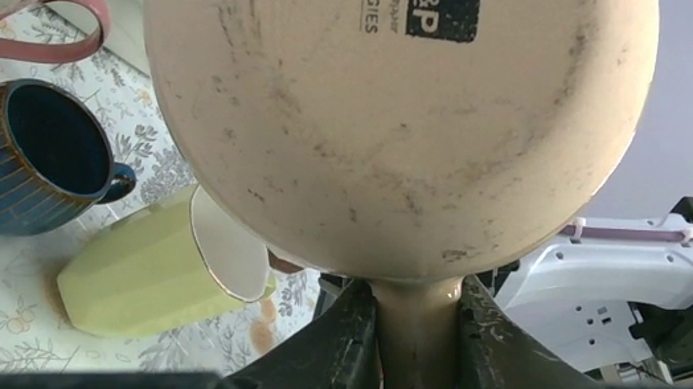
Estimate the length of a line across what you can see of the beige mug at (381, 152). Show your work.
True size ≈ 7.1 cm
Edges: (184, 152), (623, 152)
Size in the image = 623 - 184 = 439 px
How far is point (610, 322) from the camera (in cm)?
49.0
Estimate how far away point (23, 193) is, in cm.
29.9
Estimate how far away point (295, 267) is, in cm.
68.0
